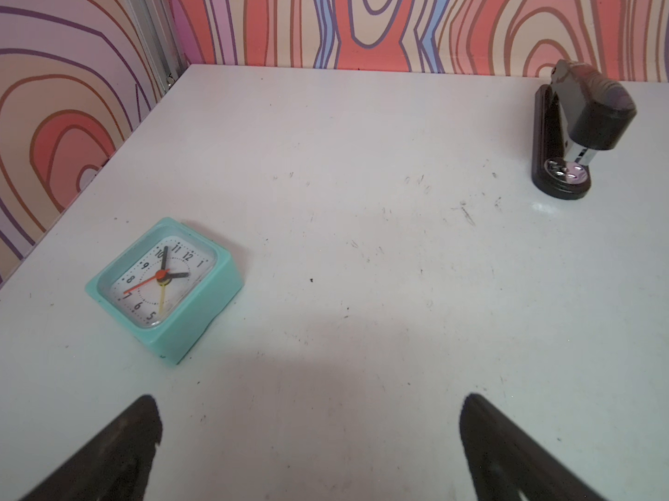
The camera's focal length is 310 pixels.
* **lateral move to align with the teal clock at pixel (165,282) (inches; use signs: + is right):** -3
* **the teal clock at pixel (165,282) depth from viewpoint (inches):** 7
